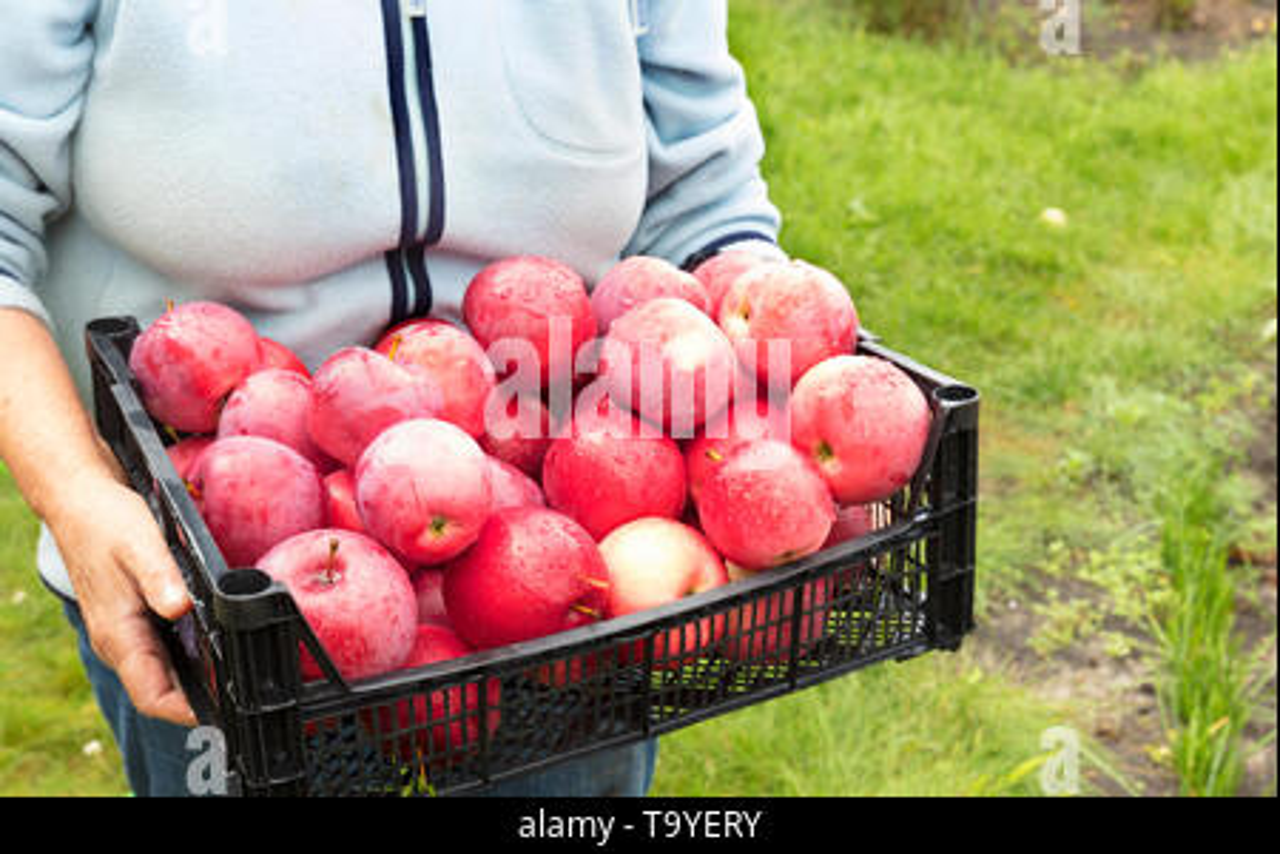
Operator: distance from camera to the blue jeans?
Robot: 131.4 cm.
Operator: Tell me the distance between the camera and the red apple near (x=527, y=579).
Robot: 105.8 cm.
Operator: depth of the black plastic crate
Robot: 105.6 cm.
